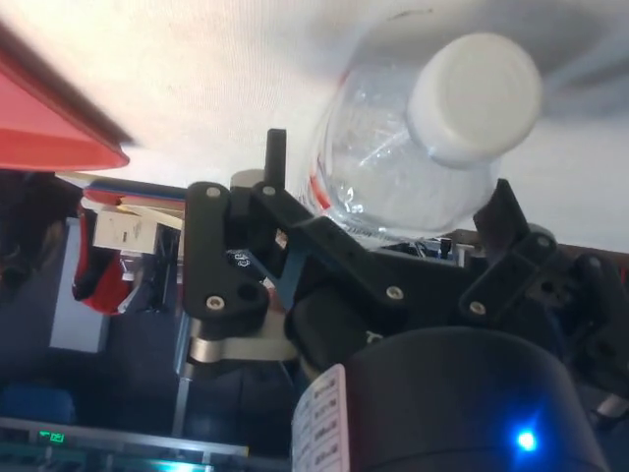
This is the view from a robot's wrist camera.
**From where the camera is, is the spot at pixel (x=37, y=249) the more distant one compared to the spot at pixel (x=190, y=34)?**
yes

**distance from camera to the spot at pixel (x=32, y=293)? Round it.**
14 feet

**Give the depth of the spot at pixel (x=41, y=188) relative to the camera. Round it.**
8 feet

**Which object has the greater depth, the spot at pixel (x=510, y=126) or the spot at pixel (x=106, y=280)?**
the spot at pixel (x=106, y=280)

